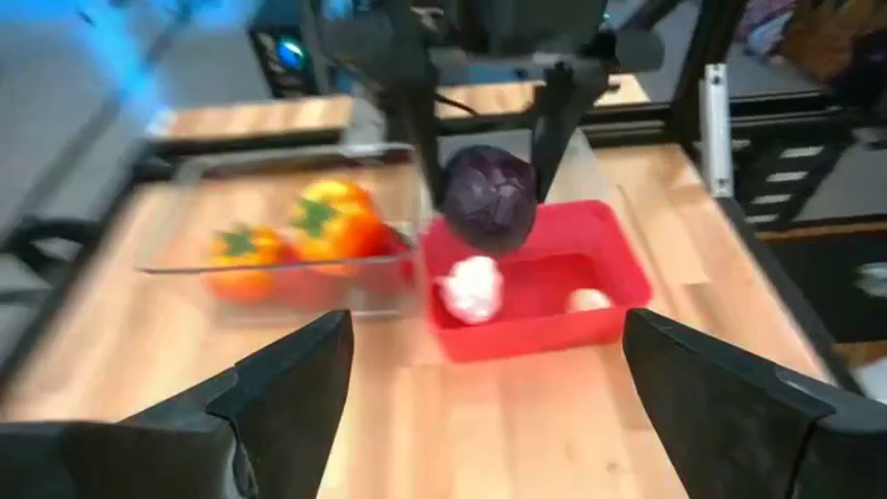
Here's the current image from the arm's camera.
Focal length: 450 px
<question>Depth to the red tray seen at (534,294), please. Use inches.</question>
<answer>17.5 inches.</answer>
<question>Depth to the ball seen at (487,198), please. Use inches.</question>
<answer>9.7 inches.</answer>
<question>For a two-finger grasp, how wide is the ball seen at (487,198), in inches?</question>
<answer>2.1 inches.</answer>
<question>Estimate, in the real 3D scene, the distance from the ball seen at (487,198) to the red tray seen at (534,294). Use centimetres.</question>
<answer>22.0 centimetres.</answer>
